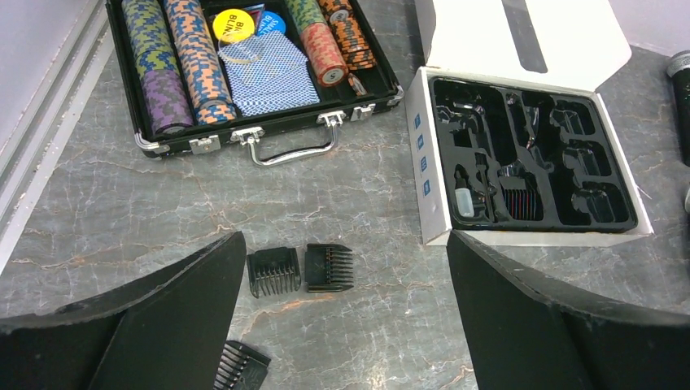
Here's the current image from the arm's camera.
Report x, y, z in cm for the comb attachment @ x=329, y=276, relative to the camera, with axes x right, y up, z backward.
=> [-2.2, -8.0, -35.3]
